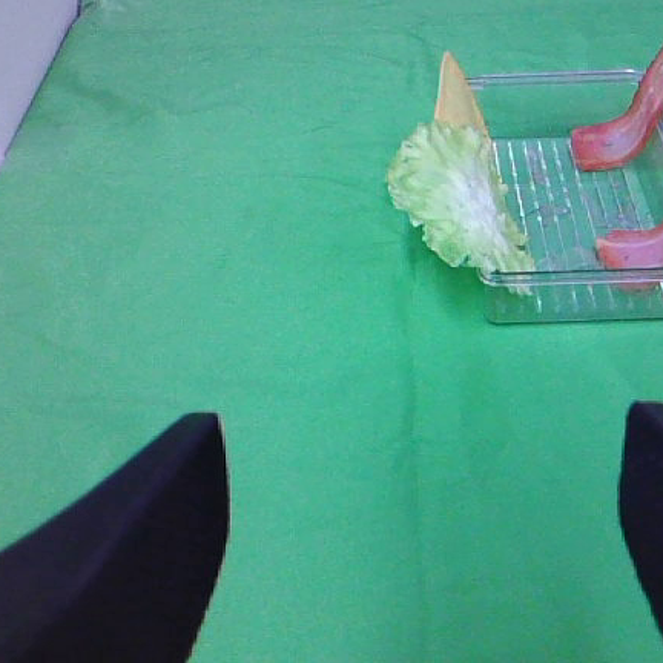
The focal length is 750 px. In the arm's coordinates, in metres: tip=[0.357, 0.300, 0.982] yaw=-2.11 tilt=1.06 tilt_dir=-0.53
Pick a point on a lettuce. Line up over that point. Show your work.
Lettuce: at (456, 201)
Spot straight below the gripper: below the image
Gap right in the image ~ 0.023 m
Gap up in the image ~ 0.252 m
Image right, in the arm's axes = (cos(yaw), sin(yaw)) = (cos(-2.11), sin(-2.11)) = (-0.513, -0.858)
Image up, in the arm's axes = (-sin(yaw), cos(yaw)) = (0.858, -0.513)
Move = gap right * image right + gap up * image up = 0.023 * (-0.513, -0.858) + 0.252 * (0.858, -0.513) = (0.204, -0.149) m
New position = tip + move = (0.357, 0.300) + (0.204, -0.149) = (0.561, 0.151) m
Length of the move = sqrt(0.204**2 + (-0.149)**2) = 0.253 m
Lined up to begin with (within 0.02 m)? 0.253 >= 0.02, so no
